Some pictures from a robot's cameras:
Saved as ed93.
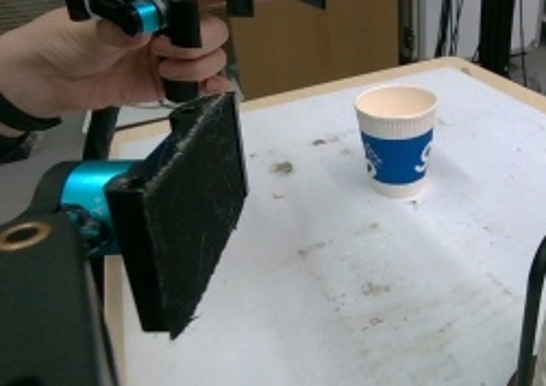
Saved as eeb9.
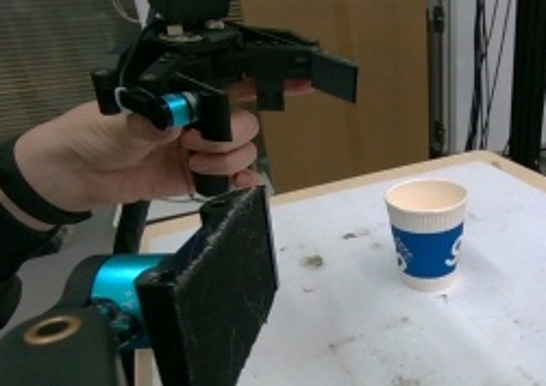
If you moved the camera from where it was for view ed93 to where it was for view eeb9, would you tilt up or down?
up

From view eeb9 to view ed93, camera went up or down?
down

